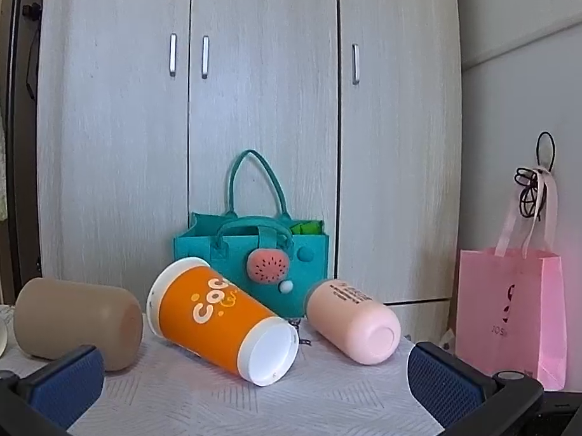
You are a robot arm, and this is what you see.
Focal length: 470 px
To reach the tan cup near x=79, y=323, the orange cup near x=223, y=320 would have to move horizontally in the image, toward the left.
Left/right direction to push the tan cup near x=79, y=323 to the pink cup near x=352, y=321: right.
